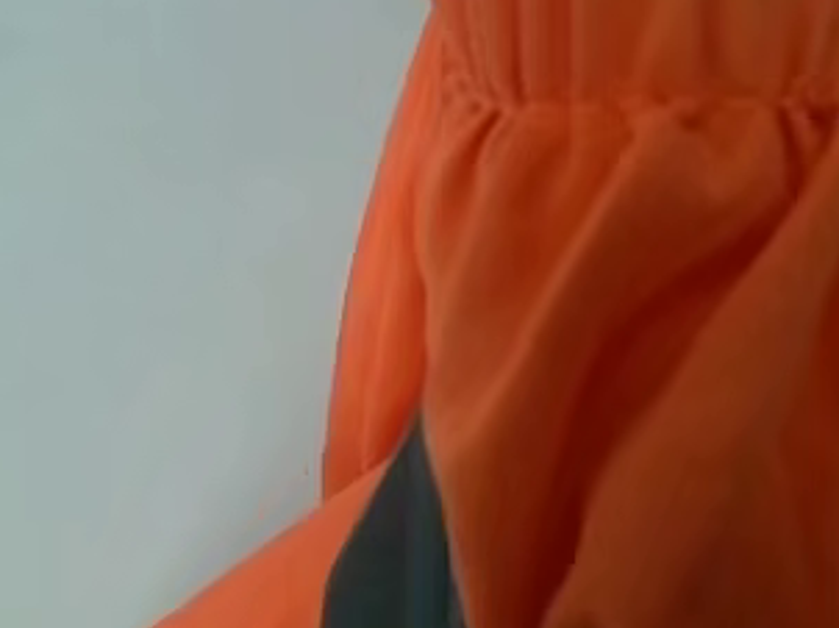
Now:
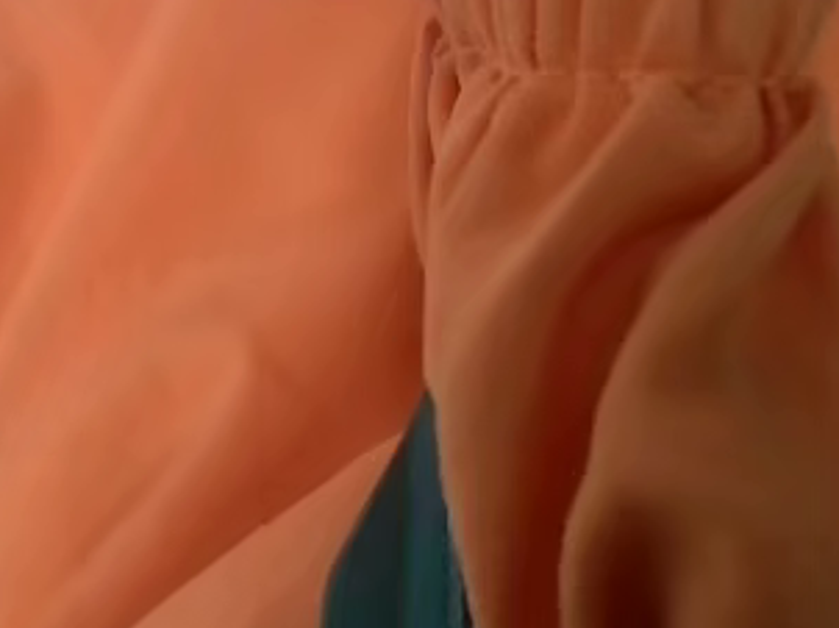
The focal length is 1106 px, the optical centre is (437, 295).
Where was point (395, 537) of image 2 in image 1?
on the gripper
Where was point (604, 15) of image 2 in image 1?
moved
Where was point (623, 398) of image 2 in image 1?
moved
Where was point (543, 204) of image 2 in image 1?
moved
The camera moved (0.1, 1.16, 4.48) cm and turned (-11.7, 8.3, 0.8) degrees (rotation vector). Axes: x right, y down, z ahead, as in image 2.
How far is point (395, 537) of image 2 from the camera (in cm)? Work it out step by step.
Same point in image 1: it moves with the camera, so can't triangulate
Depth ≈ 6.8 cm
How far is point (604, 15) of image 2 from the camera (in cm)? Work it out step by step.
Same point in image 1: it moved, so can't triangulate
Depth ≈ 6.6 cm
